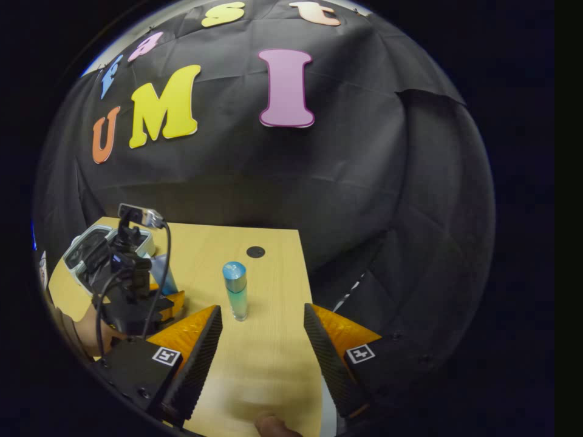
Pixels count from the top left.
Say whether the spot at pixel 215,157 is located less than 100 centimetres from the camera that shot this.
yep
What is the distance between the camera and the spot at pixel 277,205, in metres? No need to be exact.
Roughly 0.72 metres from the viewpoint.
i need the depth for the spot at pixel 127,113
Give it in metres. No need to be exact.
Somewhere near 0.48 metres.
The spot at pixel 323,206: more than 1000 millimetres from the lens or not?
nope
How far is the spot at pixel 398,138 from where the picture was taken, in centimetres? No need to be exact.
61 centimetres.
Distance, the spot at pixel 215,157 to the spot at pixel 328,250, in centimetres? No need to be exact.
My estimate is 61 centimetres.
